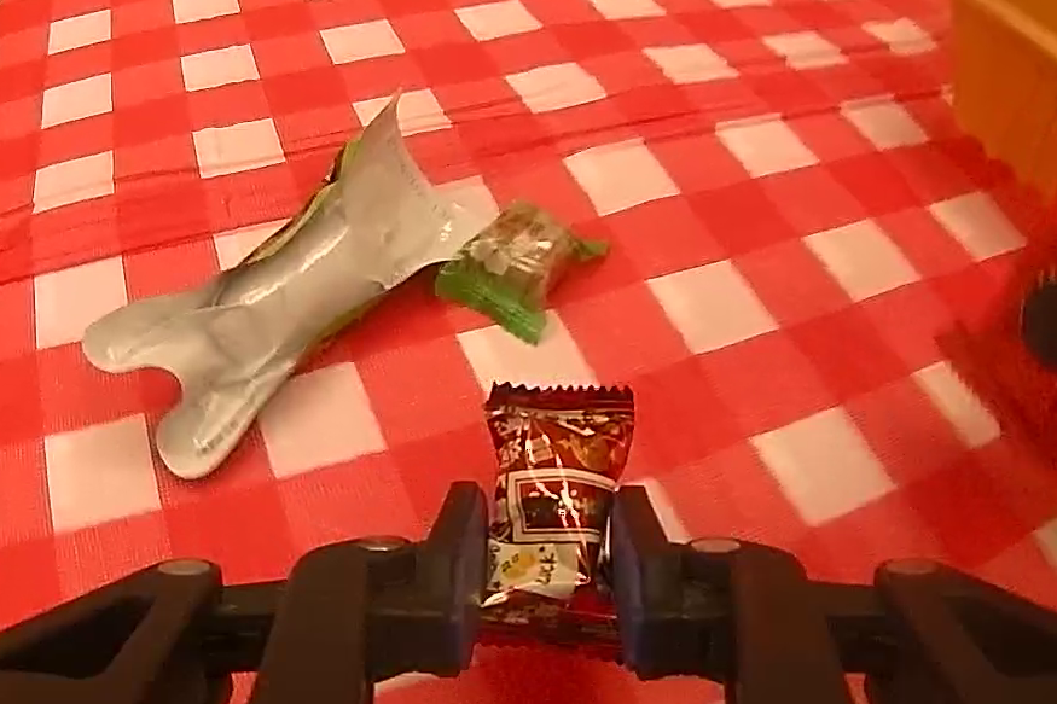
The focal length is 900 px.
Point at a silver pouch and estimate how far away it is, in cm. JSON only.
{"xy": [300, 308], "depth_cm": 20.8}
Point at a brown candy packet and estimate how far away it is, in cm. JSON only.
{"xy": [559, 489], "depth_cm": 14.4}
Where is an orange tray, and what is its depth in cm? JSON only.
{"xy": [1037, 54], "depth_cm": 25.5}
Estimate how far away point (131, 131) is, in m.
0.276
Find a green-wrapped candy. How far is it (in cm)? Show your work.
Position in the image: (523, 266)
Endpoints: (482, 313), (554, 218)
Apparent size = √((554 − 482)² + (313 − 218)²) = 119 px
Real size ≈ 3.2 cm
Distance = focal length × real size ÷ apparent size = 900 × 3.2 ÷ 119 = 24.2 cm
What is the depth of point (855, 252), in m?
0.263
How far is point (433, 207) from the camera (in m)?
0.253
